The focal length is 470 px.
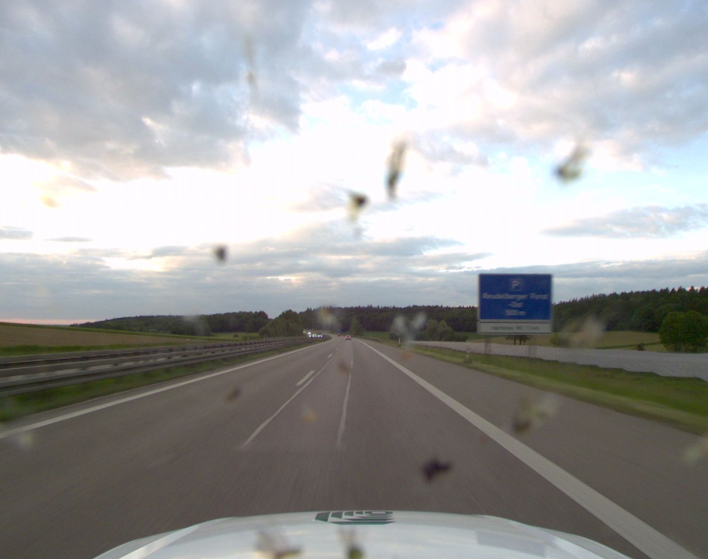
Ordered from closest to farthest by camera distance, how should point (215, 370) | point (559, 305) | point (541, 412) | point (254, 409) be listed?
point (541, 412), point (254, 409), point (215, 370), point (559, 305)

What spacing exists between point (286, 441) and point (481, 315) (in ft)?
67.5

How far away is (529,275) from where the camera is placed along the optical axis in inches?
1014

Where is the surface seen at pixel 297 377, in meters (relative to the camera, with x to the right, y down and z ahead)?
(-2.07, 3.53, 16.90)

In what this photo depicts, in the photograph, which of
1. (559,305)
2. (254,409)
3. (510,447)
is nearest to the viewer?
(510,447)

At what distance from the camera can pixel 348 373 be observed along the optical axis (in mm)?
18486

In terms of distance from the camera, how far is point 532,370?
19196 millimetres

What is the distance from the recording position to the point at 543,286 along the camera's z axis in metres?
25.7

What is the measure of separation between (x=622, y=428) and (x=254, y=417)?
614 centimetres

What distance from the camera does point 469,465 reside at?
17.2 ft

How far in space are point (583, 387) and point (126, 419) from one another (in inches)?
429

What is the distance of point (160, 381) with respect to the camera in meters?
15.6

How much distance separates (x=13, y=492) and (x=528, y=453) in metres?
5.70

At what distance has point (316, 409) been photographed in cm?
949

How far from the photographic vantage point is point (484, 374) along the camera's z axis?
17.1m

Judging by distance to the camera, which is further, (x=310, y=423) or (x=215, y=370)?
(x=215, y=370)

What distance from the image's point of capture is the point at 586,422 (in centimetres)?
759

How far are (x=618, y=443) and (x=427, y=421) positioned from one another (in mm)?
2891

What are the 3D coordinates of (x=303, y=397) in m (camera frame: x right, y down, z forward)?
(-1.20, 2.83, 11.18)

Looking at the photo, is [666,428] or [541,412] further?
[541,412]

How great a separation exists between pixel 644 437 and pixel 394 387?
725 centimetres

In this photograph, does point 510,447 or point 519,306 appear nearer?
point 510,447

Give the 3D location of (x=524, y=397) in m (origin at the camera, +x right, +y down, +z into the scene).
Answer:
(3.92, 2.71, 10.71)
